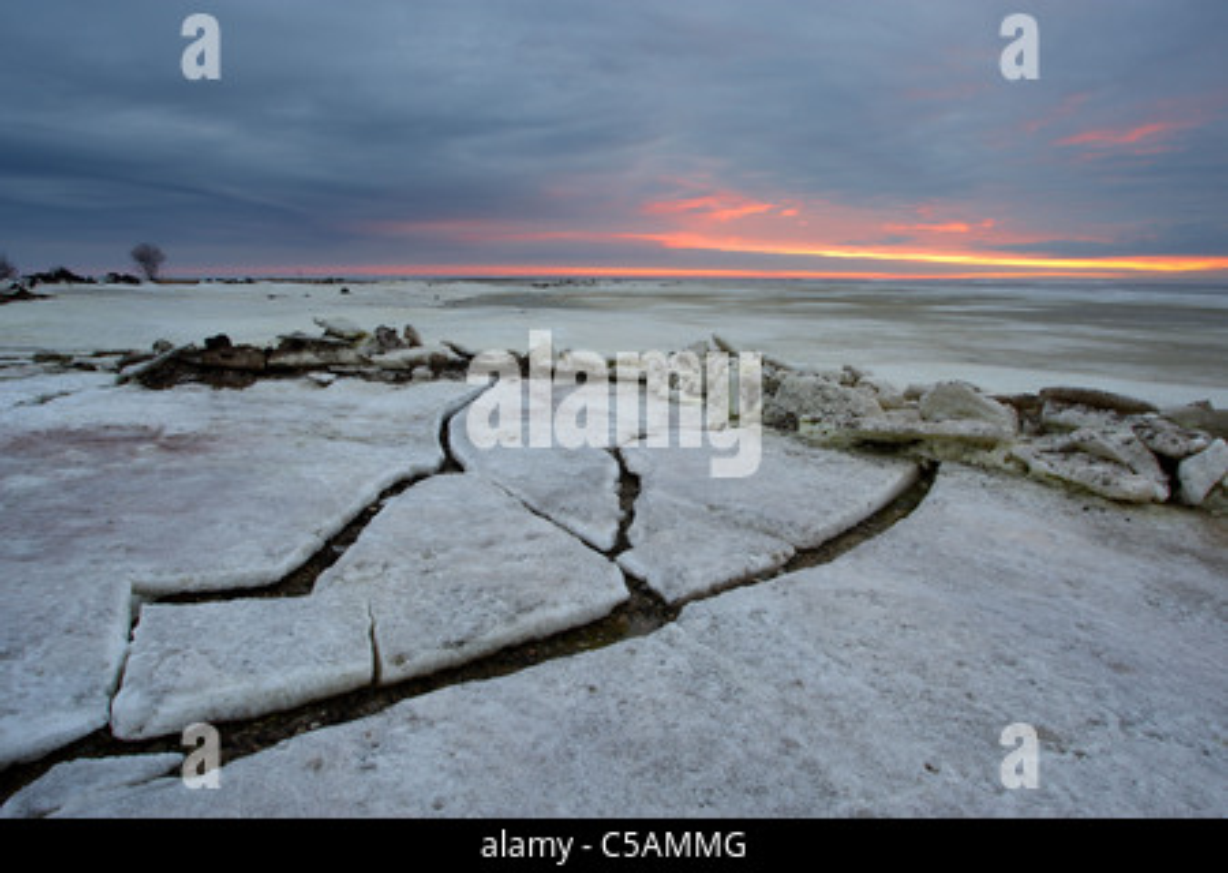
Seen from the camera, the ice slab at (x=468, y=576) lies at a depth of 359.7 centimetres.
